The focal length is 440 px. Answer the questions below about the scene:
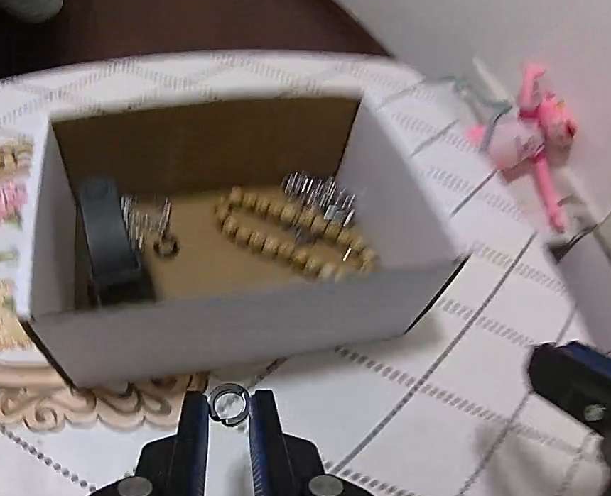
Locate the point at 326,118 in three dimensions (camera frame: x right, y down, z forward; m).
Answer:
(0.014, -0.077, 0.254)

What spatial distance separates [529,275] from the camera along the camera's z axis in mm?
289

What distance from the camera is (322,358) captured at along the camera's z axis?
8.60 inches

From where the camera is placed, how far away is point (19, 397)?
0.553ft

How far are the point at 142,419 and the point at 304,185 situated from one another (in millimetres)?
173

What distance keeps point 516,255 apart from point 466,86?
0.720 m

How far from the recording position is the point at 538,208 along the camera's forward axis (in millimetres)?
760

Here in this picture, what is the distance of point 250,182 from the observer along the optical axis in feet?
0.893

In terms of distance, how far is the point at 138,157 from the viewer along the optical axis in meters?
0.229

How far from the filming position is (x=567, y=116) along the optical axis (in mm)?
688

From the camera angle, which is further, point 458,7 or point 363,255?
point 458,7

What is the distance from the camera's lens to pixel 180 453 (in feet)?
0.258

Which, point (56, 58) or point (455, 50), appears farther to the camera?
point (56, 58)

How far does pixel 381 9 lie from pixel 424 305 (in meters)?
1.356

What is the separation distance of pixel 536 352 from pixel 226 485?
142mm

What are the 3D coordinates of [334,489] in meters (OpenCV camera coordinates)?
(0.007, 0.043, 0.071)

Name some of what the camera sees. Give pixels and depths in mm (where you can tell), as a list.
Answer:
- wooden bead bracelet (292,236)
- dark grey strap (111,240): 174 mm
- small dark ring (227,402)
- white cardboard box (242,321): 169 mm

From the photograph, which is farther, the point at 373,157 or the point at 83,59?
the point at 83,59
